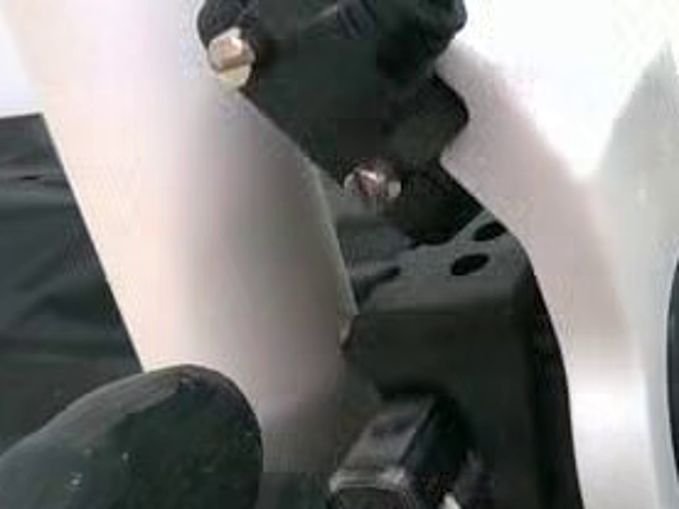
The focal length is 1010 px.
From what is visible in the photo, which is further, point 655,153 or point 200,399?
point 655,153

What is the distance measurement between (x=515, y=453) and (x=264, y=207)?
0.183ft

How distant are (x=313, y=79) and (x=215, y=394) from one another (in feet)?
0.111

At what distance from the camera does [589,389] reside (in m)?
0.112

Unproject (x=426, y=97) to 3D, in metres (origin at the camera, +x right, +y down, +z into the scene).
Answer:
(0.009, -0.016, 0.104)

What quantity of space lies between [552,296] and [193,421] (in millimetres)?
45

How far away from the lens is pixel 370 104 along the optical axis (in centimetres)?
10.5

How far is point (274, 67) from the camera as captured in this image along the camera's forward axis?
0.348ft

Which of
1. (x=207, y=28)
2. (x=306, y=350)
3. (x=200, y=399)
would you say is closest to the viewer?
(x=200, y=399)

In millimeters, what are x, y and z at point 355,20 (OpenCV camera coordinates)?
(2, -22, 100)

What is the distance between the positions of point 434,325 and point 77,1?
0.065 m

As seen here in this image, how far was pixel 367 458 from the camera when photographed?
118 millimetres

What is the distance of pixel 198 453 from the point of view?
0.087 metres

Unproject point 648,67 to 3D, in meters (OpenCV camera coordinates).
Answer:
(0.037, -0.022, 0.119)

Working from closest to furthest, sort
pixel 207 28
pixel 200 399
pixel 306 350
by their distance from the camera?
pixel 200 399
pixel 207 28
pixel 306 350

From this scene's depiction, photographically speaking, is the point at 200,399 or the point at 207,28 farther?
the point at 207,28

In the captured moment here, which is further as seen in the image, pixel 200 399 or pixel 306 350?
pixel 306 350

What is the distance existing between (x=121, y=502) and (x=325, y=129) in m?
0.048

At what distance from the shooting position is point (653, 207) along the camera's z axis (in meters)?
0.117

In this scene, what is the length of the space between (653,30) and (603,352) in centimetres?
4.2

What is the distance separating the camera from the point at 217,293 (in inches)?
6.09

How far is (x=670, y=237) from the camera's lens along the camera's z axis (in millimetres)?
121

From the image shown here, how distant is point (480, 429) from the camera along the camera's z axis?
12.4cm
